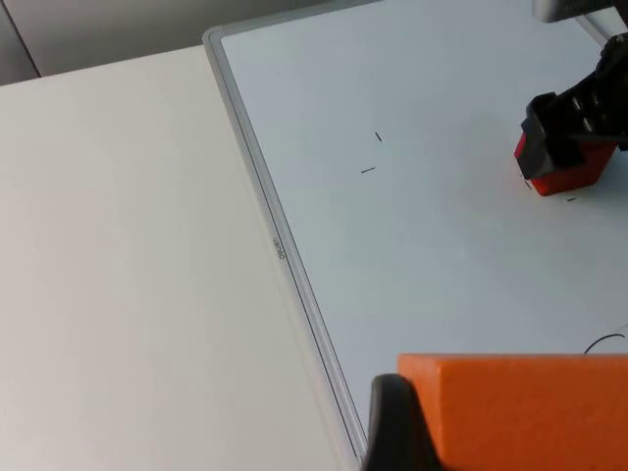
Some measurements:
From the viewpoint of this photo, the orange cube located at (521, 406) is 9.0 cm away.
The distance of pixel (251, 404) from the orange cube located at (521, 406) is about 34.9 cm.
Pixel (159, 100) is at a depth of 59.9 cm.
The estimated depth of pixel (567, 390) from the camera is 9.0 cm.
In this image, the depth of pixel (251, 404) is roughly 42.0 cm.
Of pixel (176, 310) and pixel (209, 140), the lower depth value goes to pixel (176, 310).
